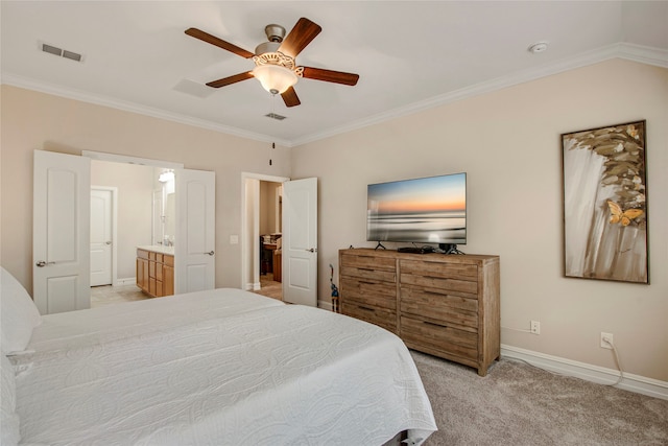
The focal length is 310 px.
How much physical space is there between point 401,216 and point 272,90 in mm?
1975

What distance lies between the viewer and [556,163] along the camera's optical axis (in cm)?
272

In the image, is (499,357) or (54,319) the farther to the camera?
(499,357)

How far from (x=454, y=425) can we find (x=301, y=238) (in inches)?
129

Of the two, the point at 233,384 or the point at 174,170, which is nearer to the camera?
the point at 233,384

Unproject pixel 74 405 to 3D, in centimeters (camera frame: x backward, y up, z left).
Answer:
(-104, -61, 87)

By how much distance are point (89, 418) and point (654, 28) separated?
12.3ft

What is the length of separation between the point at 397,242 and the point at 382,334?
7.01 ft

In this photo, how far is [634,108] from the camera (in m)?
2.40

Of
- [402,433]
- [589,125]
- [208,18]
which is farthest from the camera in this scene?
[589,125]

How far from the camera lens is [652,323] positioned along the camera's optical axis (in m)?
2.32

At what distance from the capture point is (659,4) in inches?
76.6

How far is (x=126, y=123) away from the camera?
11.9 ft

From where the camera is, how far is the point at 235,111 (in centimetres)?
387

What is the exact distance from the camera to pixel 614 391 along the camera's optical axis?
2.38 metres

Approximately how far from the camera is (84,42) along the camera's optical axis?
2.41 m

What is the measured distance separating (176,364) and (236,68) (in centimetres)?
249

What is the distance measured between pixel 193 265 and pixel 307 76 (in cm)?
292

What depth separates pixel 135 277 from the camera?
663cm

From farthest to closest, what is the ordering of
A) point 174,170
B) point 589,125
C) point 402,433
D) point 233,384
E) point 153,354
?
1. point 174,170
2. point 589,125
3. point 402,433
4. point 153,354
5. point 233,384

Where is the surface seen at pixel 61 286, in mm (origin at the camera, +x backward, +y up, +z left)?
(-3105, -636, 2726)

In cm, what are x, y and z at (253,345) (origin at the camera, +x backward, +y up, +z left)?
(-156, -61, 41)

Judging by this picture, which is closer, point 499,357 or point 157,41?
point 157,41
